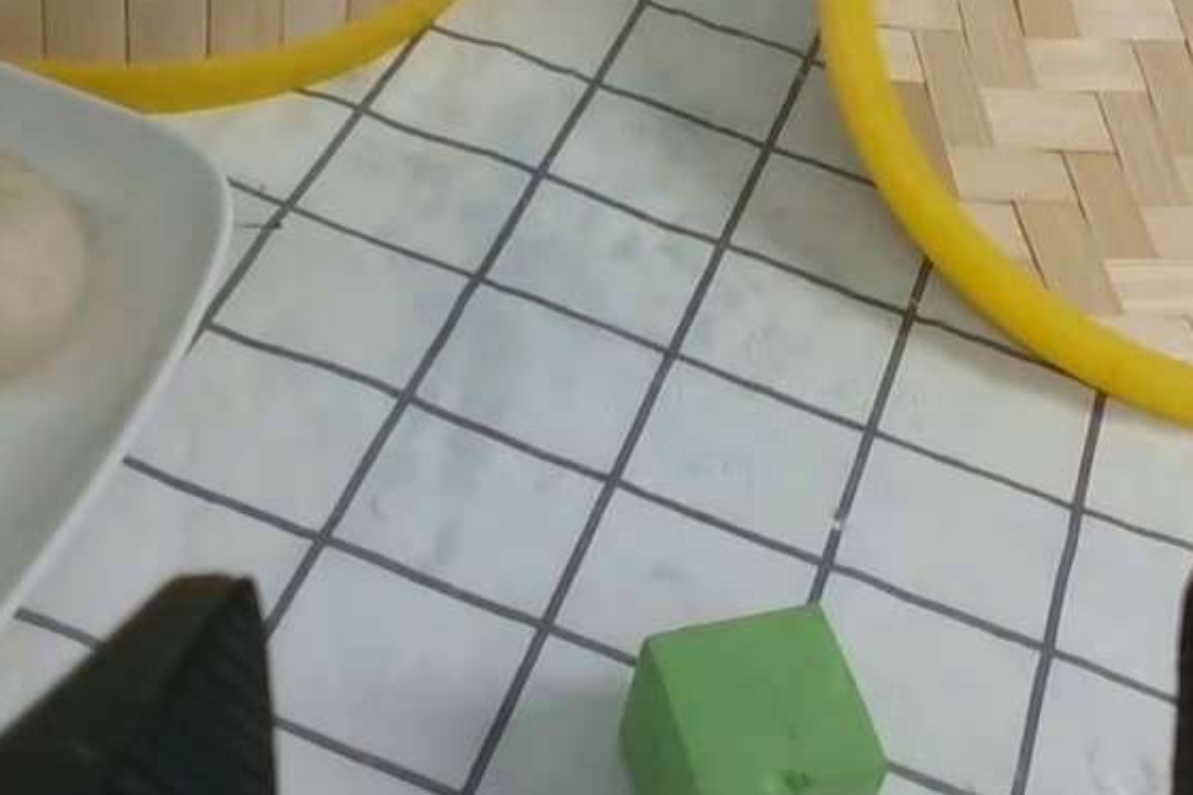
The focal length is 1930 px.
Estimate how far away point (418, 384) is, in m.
0.423
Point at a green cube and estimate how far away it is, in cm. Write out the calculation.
Position in the image: (746, 734)
Endpoints: (632, 776), (871, 721)
Apparent size = √((871 − 632)² + (776 − 721)²) = 245 px
Physical size ≈ 4.5 cm
Distance = focal length × physical size / apparent size = 1930 × 4.5 / 245 = 35.4 cm
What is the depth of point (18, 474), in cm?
38.0
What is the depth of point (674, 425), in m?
0.427
